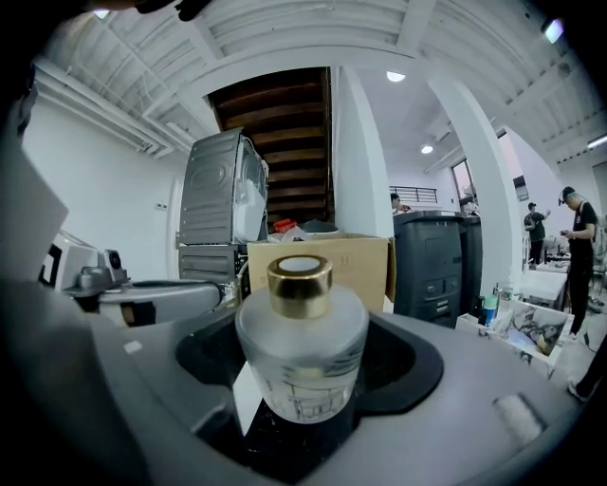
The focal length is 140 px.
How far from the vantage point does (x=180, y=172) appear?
1962 millimetres

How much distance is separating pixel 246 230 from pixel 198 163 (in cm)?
64.0

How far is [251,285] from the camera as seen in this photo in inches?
19.81

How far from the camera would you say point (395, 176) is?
5186mm

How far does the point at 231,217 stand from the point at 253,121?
1.28m

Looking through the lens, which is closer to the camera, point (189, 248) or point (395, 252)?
point (395, 252)

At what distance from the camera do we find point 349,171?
3.759 ft

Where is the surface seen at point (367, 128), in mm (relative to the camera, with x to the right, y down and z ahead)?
(365, -663, 687)

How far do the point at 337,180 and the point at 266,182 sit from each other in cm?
113.3

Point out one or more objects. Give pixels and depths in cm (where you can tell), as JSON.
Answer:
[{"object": "frosted glass bottle", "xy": [301, 353]}, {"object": "cardboard box", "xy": [362, 270], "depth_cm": 46.5}]

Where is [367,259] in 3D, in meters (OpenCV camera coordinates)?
(0.208, 0.065, 0.462)

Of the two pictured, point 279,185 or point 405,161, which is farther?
point 405,161

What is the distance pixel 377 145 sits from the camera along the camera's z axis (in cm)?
67.6

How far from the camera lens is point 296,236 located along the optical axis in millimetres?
724

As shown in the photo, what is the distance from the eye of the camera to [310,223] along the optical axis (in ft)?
4.50

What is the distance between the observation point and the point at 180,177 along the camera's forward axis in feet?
6.52

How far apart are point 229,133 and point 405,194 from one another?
6.46 metres

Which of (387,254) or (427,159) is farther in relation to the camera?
(427,159)
